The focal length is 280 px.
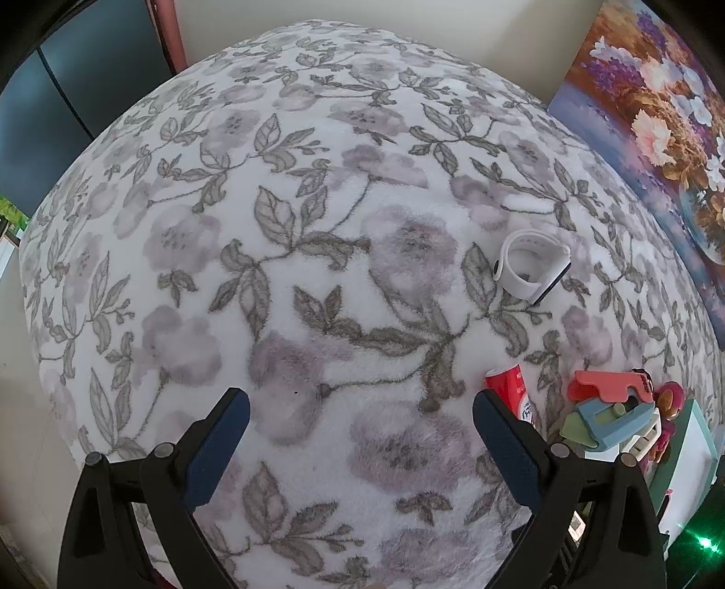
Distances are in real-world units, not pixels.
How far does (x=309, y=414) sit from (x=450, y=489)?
3.75 inches

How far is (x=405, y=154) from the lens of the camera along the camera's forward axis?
0.698 ft

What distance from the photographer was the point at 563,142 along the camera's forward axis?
25.6 centimetres

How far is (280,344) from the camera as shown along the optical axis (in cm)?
15.5

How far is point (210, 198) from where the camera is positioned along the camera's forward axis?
0.621 ft

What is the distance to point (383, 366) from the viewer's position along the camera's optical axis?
0.509 ft

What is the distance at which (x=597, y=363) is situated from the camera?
16.2 cm

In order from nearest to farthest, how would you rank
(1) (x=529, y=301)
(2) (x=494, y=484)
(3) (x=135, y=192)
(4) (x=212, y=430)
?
(4) (x=212, y=430), (2) (x=494, y=484), (1) (x=529, y=301), (3) (x=135, y=192)

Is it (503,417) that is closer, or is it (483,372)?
(503,417)

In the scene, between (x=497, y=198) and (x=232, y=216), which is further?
(x=497, y=198)

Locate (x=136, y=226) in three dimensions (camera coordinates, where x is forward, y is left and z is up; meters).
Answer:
(0.179, 0.192, 0.062)

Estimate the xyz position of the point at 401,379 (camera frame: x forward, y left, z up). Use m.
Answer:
(0.153, -0.022, -0.048)

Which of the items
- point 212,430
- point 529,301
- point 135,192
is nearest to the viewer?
point 212,430

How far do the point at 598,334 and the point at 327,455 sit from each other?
0.23 metres

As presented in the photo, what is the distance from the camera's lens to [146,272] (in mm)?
165

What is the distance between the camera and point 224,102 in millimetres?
239

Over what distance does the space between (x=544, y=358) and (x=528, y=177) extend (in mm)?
170

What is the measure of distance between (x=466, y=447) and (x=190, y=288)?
0.660 ft

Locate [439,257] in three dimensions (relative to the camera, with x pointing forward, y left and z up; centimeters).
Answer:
(18.1, -5.1, 2.5)

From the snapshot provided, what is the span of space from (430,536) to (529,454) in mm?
113

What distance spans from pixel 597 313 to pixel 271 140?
31.8cm

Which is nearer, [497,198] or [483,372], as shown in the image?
[483,372]

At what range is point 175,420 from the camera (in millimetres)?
134
